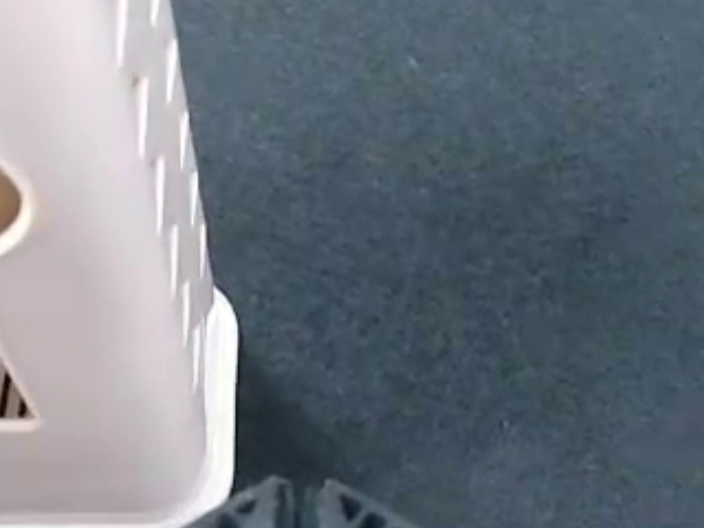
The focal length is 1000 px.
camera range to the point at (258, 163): 10 in.
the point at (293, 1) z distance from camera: 11 in.
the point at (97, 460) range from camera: 7 in.
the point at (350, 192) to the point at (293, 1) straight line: 3 in.
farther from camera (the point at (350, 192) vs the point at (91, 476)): The point at (350, 192).
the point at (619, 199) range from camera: 10 in.
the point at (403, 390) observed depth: 9 in.
